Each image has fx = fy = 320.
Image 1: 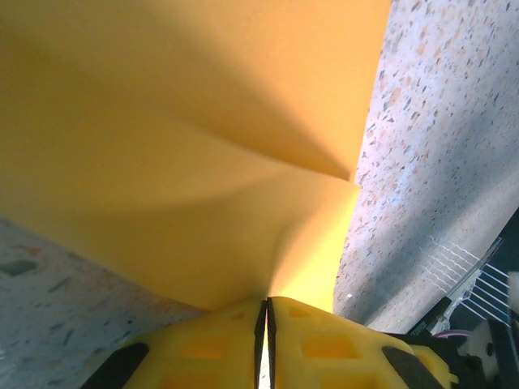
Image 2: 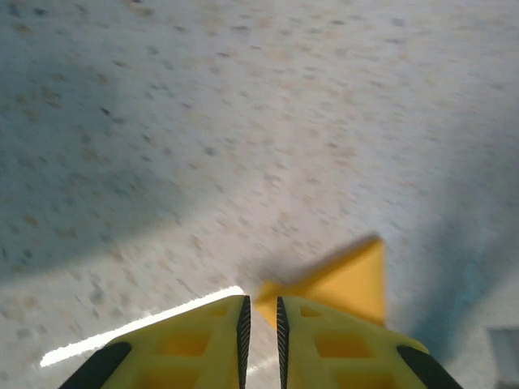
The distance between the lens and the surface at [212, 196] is 4.7 in.
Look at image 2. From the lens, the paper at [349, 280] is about 6.6 in away.
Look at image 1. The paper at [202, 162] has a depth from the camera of 2.1 in.
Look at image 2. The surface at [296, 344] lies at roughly 2.5 in from the camera.
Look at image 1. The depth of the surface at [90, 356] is 2.4 in.
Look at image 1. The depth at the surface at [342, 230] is 4.0 in.
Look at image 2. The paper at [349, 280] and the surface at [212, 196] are 3.7 in apart.
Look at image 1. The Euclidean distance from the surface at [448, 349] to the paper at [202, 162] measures 6.8 in.
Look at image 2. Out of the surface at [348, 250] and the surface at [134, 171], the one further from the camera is the surface at [348, 250].
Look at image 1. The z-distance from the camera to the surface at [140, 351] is 2.4 in.
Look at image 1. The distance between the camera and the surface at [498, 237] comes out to 21.1 in.
